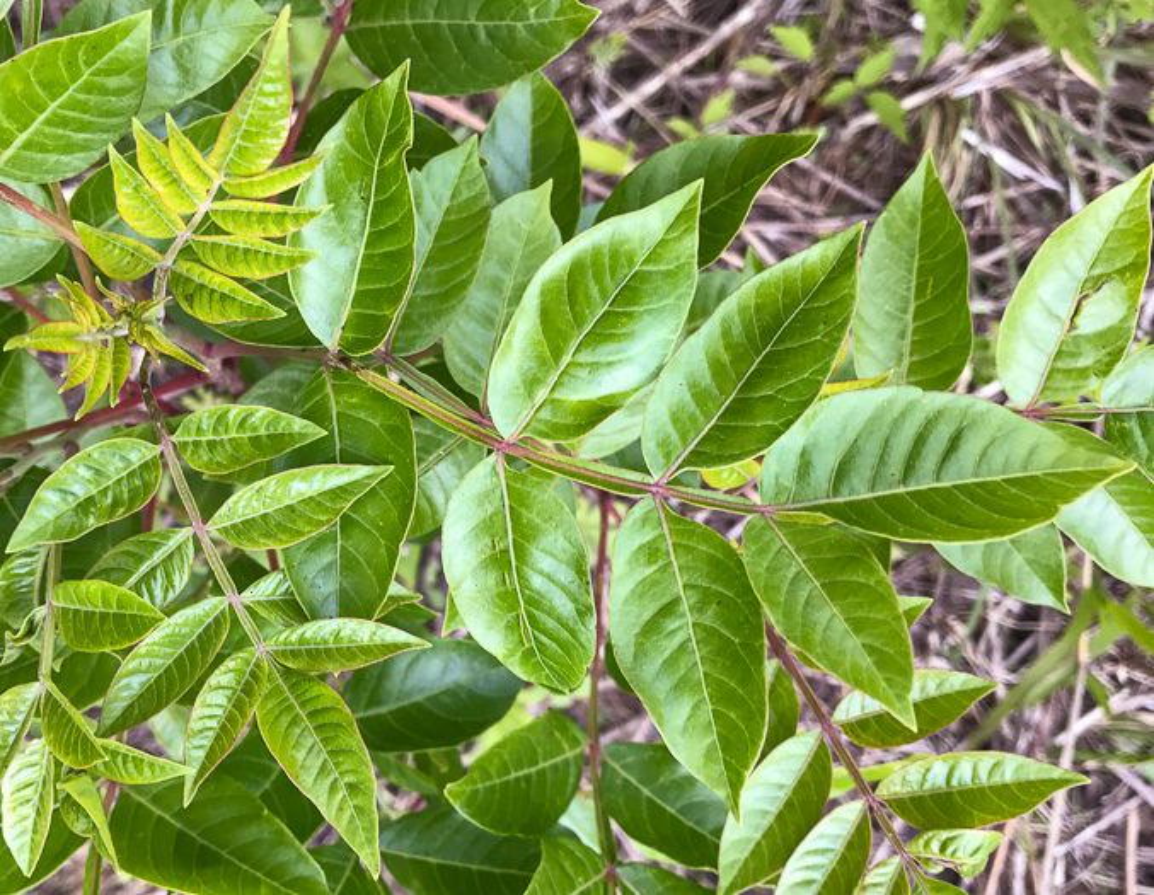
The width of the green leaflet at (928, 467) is 3.0 cm.
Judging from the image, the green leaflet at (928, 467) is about 7.2 cm long.
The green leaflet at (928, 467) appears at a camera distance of 24.6 cm.
